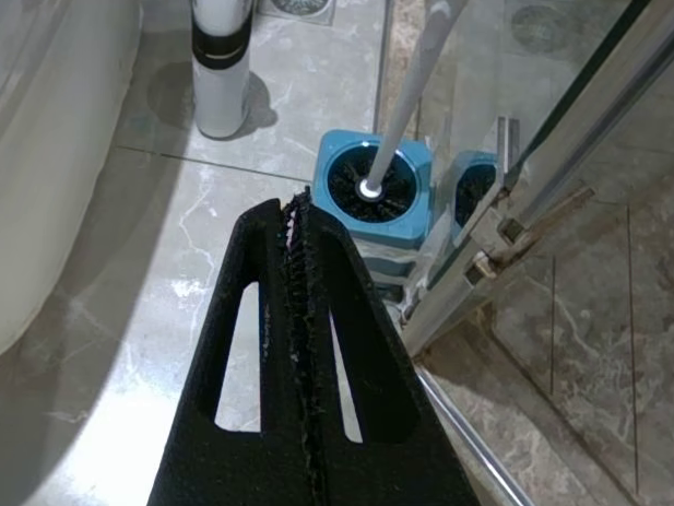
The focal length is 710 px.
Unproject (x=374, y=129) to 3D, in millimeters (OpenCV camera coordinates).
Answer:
(35, -142, 833)

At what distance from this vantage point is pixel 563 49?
38.9cm

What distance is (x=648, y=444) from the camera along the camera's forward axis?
2.273 feet

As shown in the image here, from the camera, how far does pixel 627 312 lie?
75.3 cm

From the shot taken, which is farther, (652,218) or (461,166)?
(652,218)

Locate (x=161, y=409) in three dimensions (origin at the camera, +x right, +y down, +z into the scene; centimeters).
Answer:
(-16.9, 14.7, 64.8)

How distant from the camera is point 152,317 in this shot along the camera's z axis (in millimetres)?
683

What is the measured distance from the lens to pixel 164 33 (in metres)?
0.825

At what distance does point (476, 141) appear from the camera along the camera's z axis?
0.508 metres

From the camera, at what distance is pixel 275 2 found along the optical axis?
2.889 feet

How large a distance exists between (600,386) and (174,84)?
1.781 feet

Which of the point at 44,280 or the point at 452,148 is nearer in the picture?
the point at 452,148

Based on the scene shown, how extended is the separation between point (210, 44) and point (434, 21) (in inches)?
10.61

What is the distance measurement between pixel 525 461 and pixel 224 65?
44.9 cm

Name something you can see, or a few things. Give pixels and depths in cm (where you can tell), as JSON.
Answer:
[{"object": "white cleaner bottle", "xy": [221, 27], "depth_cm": 63.1}, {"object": "glass shower door", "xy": [629, 83]}, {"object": "toilet brush", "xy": [433, 31], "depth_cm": 44.6}]

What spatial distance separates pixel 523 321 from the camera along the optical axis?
28.81 inches

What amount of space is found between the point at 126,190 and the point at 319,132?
23.0cm

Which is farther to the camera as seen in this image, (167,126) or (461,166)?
(167,126)
